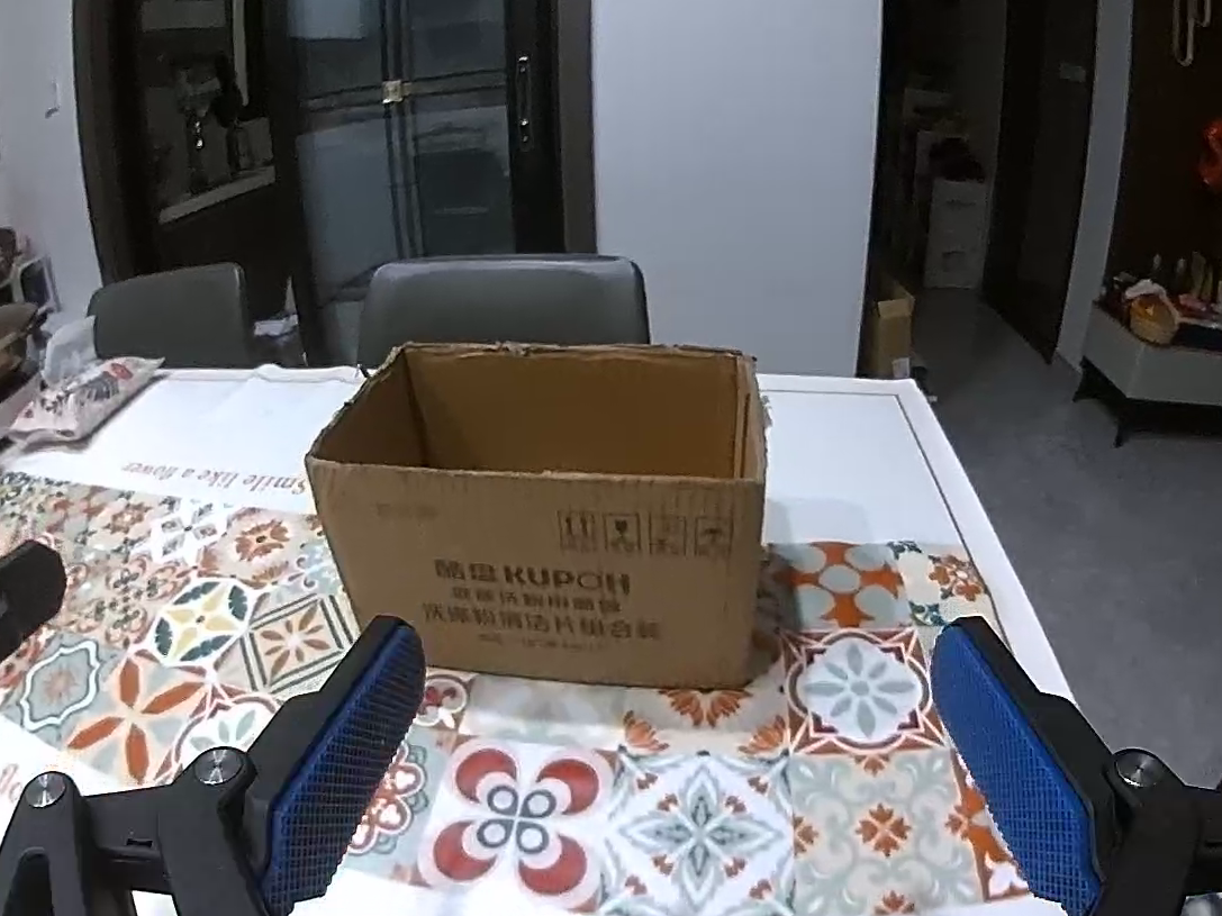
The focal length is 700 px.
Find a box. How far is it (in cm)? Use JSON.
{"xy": [545, 549], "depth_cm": 32.7}
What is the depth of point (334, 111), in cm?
143.6
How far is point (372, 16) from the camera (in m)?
1.322
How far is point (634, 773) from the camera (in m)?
0.329
